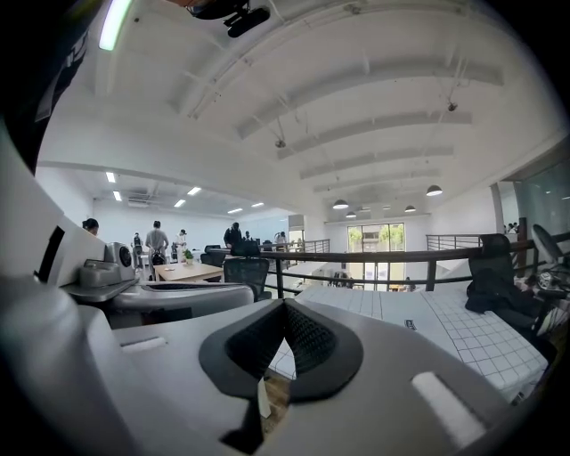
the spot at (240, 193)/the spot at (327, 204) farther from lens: spot at (327, 204)
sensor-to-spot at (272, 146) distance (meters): 3.3
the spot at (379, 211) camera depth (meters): 5.5
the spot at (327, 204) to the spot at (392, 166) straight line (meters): 3.6
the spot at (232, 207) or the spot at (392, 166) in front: spot at (392, 166)
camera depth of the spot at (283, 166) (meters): 4.3
